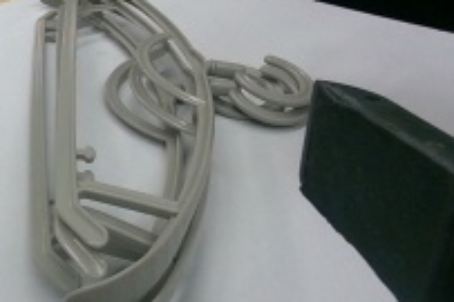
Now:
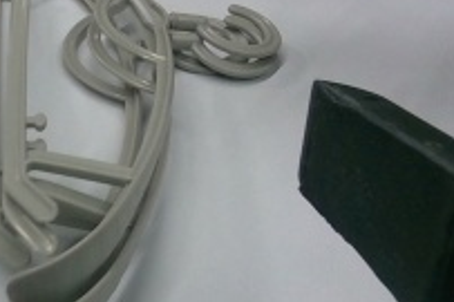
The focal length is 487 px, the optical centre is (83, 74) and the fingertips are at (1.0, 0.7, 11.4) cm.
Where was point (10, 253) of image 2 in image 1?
[60, 277]
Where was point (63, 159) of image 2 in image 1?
[112, 190]
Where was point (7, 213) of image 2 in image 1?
[59, 237]
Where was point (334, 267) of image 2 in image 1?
out of view
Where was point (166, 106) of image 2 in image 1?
[208, 146]
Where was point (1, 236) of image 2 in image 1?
[52, 260]
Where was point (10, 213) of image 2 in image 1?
[62, 237]
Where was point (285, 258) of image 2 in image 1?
[323, 299]
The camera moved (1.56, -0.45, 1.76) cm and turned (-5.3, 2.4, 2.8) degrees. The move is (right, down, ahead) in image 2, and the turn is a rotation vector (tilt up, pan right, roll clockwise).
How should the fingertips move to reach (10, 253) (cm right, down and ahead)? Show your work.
Same point in image 1: (60, 277)
Lens distortion: small
Without the rotation = (60, 277) rotated by (5.3, -2.4, -2.8) degrees = (49, 228)
Shift in x = 49 - 10 = 39 px
Pixels from centre = 49 - 83 = -34 px
Depth = (focal length × move right - pixels from centre × move ahead) / shift = (487 × 1.56 - (-34) × 1.76) / 39 = (759.72 - (-59.84)) / 39 = 819.56 / 39 = 21.0 cm
Right of the camera = (x - centre x) × depth / focal length = (10 - 83) × 21.0 / 487 = -3.1 cm
Down from the camera = (y - centre y) × depth / focal length = (253 - 74) × 21.0 / 487 = 7.7 cm
From the fingertips = (right, down, depth) - fingertips = (-3.1, 7.7, 21.0) - (1.0, 0.7, 11.4) = (-4.1, 7.0, 9.6) cm
Between the fingers? no
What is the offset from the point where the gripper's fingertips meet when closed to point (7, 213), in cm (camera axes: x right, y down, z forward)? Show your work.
Same point in image 1: (59, 237)
Lens distortion: small
Without the rotation = (59, 237) rotated by (5.3, -2.4, -2.8) degrees = (46, 190)
Shift in x = 46 - 7 = 39 px
Pixels from centre = 46 - 83 = -37 px
Depth = (focal length × move right - pixels from centre × move ahead) / shift = (487 × 1.56 - (-37) × 1.76) / 39 = (759.72 - (-65.12)) / 39 = 824.84 / 39 = 21.1 cm
Right of the camera = (x - centre x) × depth / focal length = (7 - 83) × 21.1 / 487 = -3.3 cm
Down from the camera = (y - centre y) × depth / focal length = (213 - 74) × 21.1 / 487 = 6.0 cm
From the fingertips = (right, down, depth) - fingertips = (-3.3, 6.0, 21.1) - (1.0, 0.7, 11.4) = (-4.3, 5.3, 9.7) cm
Between the fingers? no
